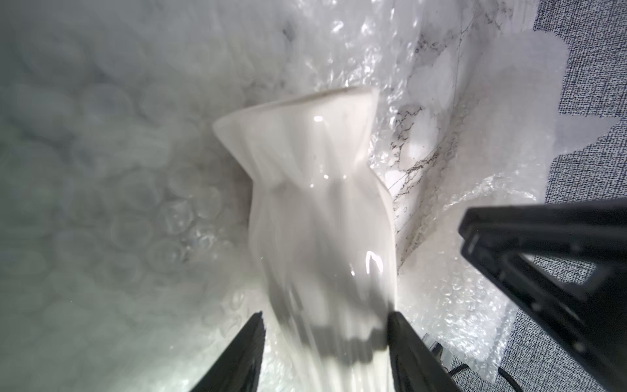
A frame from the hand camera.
nearer the camera, the point at (142, 51) or the point at (424, 250) = The point at (142, 51)
the point at (548, 364) distance to camera = 0.50 meters
the point at (480, 158) distance from lens = 0.21 meters
shallower of the point at (165, 363) and the point at (470, 61) = The point at (165, 363)
distance from camera to the point at (361, 373) = 0.08 meters
3D distance between the point at (142, 51) and the point at (548, 364) = 0.83 meters
straight-line distance the point at (424, 250) to the point at (470, 61) = 0.18 meters
